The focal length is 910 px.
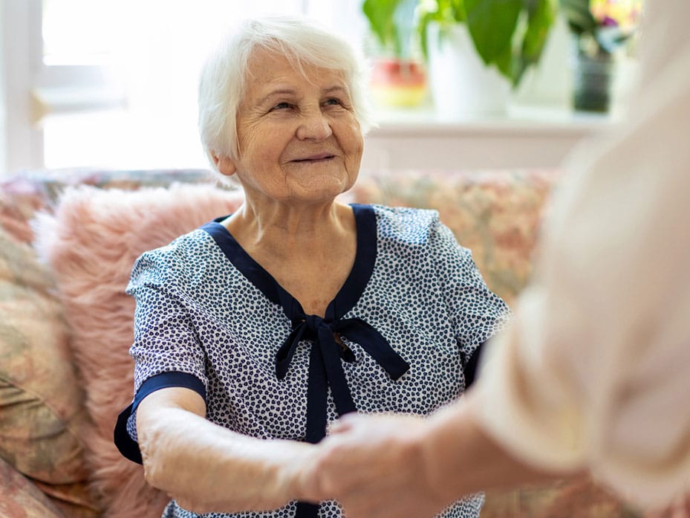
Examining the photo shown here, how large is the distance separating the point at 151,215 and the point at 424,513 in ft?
3.39

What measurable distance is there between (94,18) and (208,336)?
5.12 feet

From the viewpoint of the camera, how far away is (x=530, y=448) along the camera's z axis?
65 centimetres

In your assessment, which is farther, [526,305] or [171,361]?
[171,361]

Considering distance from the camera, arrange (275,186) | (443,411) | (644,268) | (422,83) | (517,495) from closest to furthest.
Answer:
(644,268) → (443,411) → (275,186) → (517,495) → (422,83)

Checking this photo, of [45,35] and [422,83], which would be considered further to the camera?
[422,83]

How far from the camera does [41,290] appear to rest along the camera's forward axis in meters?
1.65

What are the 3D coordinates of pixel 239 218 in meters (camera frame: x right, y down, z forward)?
(-0.18, -0.07, 1.58)

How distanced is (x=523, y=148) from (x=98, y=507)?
1965 mm

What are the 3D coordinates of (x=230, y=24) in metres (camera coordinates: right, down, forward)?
(-0.19, -0.39, 1.51)

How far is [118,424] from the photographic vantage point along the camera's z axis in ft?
4.22

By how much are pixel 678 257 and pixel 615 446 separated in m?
0.15

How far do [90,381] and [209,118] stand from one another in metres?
0.50

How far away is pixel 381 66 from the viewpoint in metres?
3.18

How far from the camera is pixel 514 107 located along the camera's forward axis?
138 inches

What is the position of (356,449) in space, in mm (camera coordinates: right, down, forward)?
(10, 167, 795)

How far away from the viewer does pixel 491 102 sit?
3.06 metres

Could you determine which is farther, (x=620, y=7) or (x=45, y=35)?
(x=620, y=7)

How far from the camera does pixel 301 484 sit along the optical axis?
2.93 feet

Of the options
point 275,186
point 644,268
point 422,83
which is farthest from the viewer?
point 422,83

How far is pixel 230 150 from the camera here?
1.51 m

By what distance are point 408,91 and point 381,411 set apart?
6.46 feet

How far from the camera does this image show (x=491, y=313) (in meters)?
1.52
